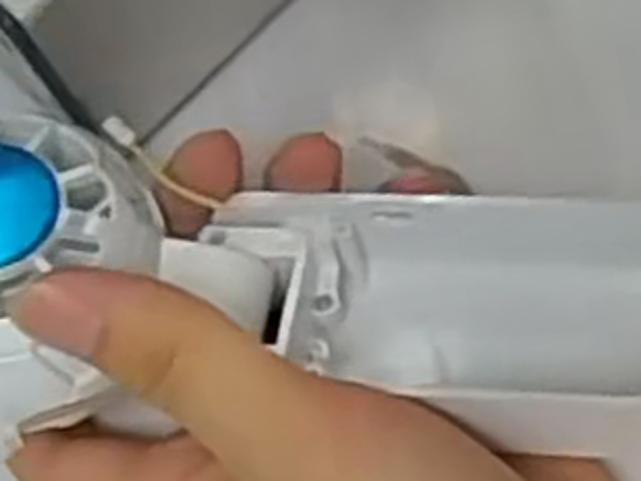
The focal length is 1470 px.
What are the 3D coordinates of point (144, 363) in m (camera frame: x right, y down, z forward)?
(-0.030, 0.021, 0.259)

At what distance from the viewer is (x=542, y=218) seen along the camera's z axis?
0.933 ft

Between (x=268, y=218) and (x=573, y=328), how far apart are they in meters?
0.065

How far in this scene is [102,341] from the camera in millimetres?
260

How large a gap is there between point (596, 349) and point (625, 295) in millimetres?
12

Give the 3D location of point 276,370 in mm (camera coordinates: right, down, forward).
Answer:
(-7, 23, 259)

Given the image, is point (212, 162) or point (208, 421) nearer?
point (208, 421)

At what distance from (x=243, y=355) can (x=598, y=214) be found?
74 mm

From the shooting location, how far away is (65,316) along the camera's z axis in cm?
26.1

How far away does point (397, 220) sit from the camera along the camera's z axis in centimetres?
29.1

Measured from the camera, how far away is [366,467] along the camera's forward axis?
0.252 m

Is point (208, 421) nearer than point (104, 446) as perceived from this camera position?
Yes

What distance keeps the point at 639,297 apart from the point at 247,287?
0.078 m

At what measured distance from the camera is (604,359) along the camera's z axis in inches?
11.46

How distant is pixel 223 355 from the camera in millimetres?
259

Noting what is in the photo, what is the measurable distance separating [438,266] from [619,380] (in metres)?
0.043

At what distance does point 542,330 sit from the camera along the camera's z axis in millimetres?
294

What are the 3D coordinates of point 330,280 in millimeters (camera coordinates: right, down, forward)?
(2, 8, 300)

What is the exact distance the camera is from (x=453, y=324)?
29.9 centimetres
